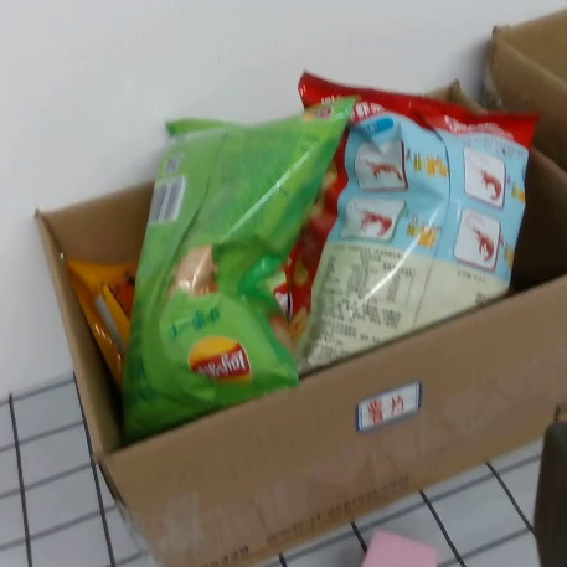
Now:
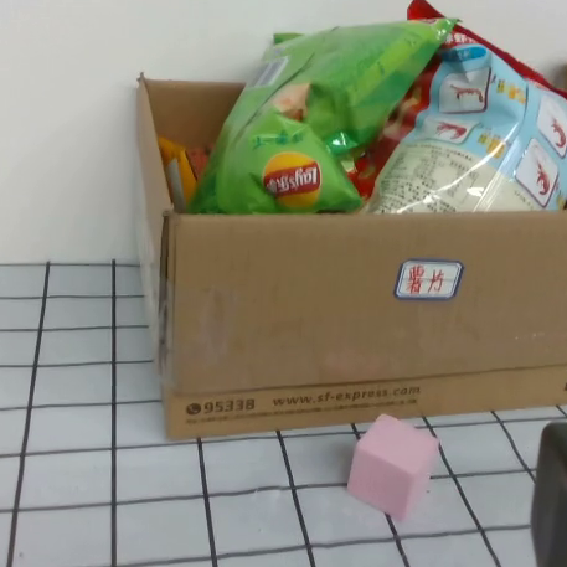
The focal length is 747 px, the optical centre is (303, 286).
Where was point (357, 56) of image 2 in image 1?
[255, 189]
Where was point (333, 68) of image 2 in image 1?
[232, 213]
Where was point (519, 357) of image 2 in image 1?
[501, 420]
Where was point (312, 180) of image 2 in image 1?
[240, 366]
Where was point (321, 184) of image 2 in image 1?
[251, 369]
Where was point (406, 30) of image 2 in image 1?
[301, 134]
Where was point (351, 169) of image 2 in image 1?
[283, 279]
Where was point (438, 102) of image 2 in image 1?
[356, 178]
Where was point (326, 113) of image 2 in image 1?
[239, 255]
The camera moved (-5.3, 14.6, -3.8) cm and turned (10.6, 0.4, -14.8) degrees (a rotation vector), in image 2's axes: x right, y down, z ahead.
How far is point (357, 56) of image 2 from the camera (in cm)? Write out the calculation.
Same point in image 1: (255, 189)
Lens distortion: small
With the camera's turn undone = (255, 189) rotated by (-10.6, -0.4, 14.8) degrees = (259, 317)
Disparity in y = 317 - 56 = 261 px
Pixels from centre = 317 - 286 = 31 px
Depth = (focal length * move down - pixels from centre * move ahead) / disparity = (747 * 14.6 - 31 * (-3.8)) / 261 = (10906.2 - (-117.8)) / 261 = 11024 / 261 = 42.2 cm
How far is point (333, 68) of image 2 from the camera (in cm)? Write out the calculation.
Same point in image 1: (232, 213)
Lens distortion: small
With the camera's turn undone = (232, 213) rotated by (-10.6, -0.4, 14.8) degrees = (230, 334)
Disparity in y = 334 - 68 = 266 px
Pixels from centre = 334 - 286 = 48 px
Depth = (focal length * move down - pixels from centre * move ahead) / disparity = (747 * 14.6 - 48 * (-3.8)) / 266 = (10906.2 - (-182.4)) / 266 = 11088.6 / 266 = 41.7 cm
